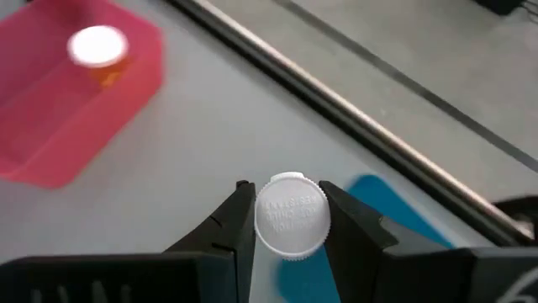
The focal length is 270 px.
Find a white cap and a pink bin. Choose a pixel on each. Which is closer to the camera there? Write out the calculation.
White cap: at (292, 215), depth ≈ 8.8 cm
Pink bin: at (64, 114), depth ≈ 28.4 cm
Comparison: 8.8 < 28.4
Closer: white cap
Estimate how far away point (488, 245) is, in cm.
28.4
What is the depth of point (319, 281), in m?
0.235
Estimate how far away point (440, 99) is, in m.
1.277
